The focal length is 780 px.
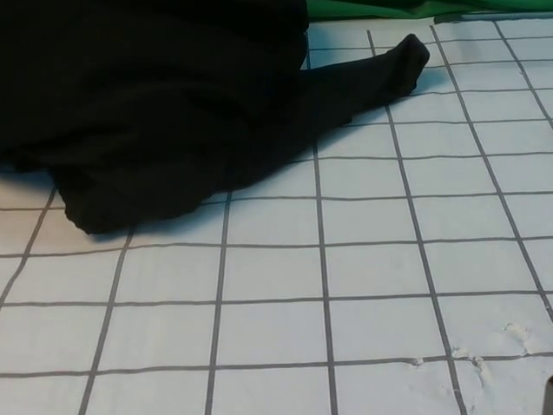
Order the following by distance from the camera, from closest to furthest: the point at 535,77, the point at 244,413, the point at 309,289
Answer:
the point at 244,413 → the point at 309,289 → the point at 535,77

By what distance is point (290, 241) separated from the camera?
381mm

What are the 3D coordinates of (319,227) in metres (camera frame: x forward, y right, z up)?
(0.389, 0.021, -0.010)

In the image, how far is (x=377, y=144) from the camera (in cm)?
45.5

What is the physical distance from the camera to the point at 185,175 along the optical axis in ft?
1.284

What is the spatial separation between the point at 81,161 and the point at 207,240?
0.070 m

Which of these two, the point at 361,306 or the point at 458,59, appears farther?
the point at 458,59

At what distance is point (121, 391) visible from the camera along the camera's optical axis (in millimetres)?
305

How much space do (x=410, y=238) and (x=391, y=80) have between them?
15.9 cm

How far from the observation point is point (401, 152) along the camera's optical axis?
0.447 meters

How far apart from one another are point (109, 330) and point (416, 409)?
0.133 metres

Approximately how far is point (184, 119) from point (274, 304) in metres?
0.107

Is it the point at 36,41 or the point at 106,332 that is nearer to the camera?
the point at 106,332

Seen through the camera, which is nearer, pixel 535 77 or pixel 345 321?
pixel 345 321

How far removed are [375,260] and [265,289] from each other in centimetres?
5.4

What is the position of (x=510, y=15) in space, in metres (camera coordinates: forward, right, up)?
(0.605, 0.181, 0.149)

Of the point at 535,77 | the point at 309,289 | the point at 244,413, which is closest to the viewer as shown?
the point at 244,413

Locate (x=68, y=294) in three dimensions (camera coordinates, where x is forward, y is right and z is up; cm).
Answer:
(35.5, -9.3, -3.9)

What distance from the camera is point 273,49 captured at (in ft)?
1.538

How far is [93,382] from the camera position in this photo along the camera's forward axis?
0.310 meters

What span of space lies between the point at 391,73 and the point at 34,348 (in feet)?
0.935

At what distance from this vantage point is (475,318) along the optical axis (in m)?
0.330

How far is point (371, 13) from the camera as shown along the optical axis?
2.006ft
